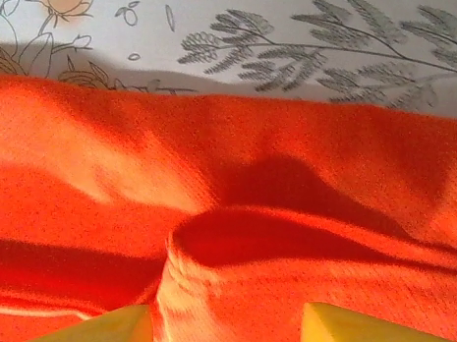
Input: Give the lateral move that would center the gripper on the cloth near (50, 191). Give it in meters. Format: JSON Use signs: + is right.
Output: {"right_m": -0.070}
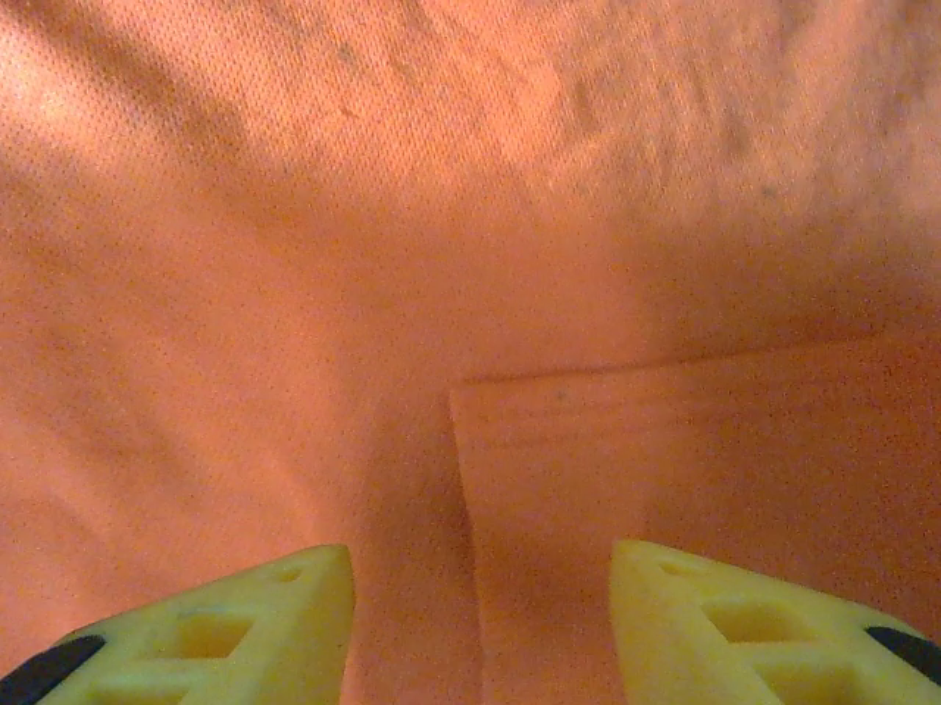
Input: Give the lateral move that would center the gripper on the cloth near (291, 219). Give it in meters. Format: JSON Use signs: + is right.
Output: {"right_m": -0.042}
